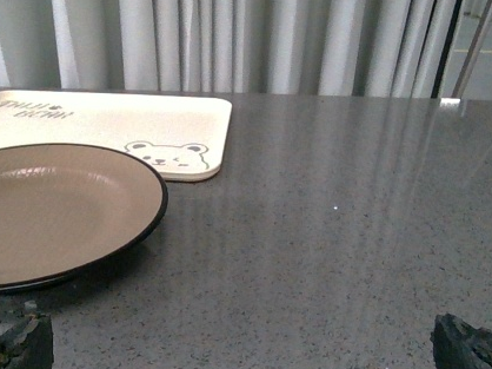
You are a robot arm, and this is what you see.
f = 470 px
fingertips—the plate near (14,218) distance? around 329 millimetres
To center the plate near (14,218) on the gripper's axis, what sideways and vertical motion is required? left by 158 millimetres, down by 123 millimetres
